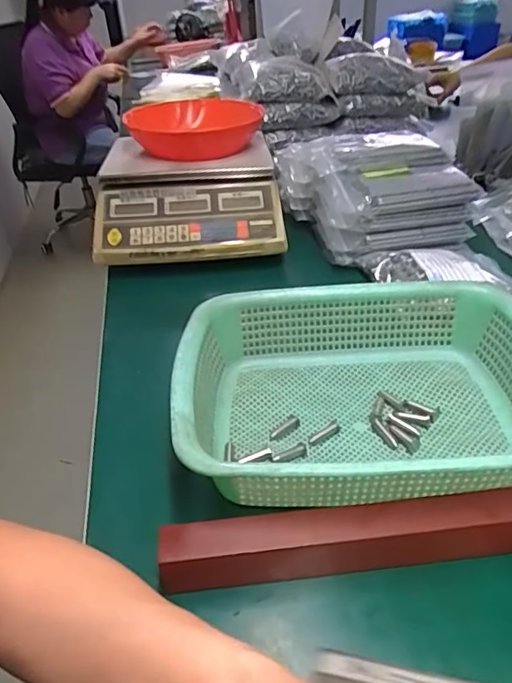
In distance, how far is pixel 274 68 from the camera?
927mm

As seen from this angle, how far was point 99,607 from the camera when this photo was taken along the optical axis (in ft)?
0.899

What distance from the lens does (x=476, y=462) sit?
31.2 cm

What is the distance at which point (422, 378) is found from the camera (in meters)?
0.483

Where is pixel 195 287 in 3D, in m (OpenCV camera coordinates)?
(-0.079, -0.072, 0.665)

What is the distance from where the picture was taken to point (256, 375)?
1.619 ft

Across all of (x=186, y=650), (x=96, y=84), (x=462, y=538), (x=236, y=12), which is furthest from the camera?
(x=96, y=84)

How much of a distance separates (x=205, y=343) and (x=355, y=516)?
0.642 ft

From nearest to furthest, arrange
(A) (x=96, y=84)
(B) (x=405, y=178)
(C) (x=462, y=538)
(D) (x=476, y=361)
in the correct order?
(C) (x=462, y=538)
(D) (x=476, y=361)
(B) (x=405, y=178)
(A) (x=96, y=84)

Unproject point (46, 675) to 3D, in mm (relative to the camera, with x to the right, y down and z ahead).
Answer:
(-111, 177, 267)

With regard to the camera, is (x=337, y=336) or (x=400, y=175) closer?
(x=337, y=336)

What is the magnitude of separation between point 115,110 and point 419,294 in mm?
2074

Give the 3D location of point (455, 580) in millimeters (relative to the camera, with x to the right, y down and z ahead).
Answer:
(149, 178, 376)

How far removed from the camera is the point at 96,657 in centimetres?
26.1

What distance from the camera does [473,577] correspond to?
1.222 feet

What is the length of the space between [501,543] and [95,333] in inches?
68.29

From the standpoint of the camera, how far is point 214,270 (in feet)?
2.203

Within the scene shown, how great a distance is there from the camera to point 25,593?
276mm

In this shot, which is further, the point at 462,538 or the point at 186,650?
the point at 462,538

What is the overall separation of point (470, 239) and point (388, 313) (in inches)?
10.71

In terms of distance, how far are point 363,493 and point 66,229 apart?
89.14 inches

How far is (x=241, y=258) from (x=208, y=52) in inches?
57.29

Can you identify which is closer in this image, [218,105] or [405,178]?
[405,178]
